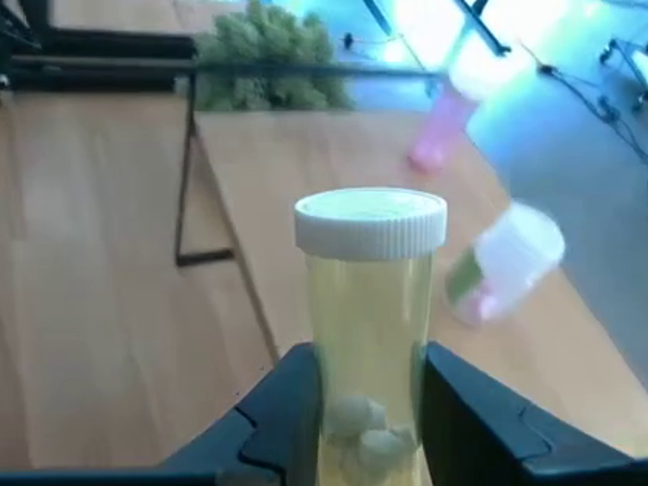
Discarding the one that sits lower in the picture, which of the yellow-green medicine bottle located at [372, 229] or the pink bottle located at [455, 105] is kept?
The pink bottle.
With two side-by-side cameras at this spot, which would have the smaller pixel offset between views: the yellow-green medicine bottle located at [372, 229] or the pink bottle located at [455, 105]?
The pink bottle.
Turning the photo upside down by spinning it 180 degrees, on which side would the pink bottle located at [455, 105] appear, right or left?
Left.
Suppose one were moved onto the camera's line of sight to the other, both keeping their distances. Which of the yellow-green medicine bottle located at [372, 229] or the pink bottle located at [455, 105] would do the blocking?
The yellow-green medicine bottle.
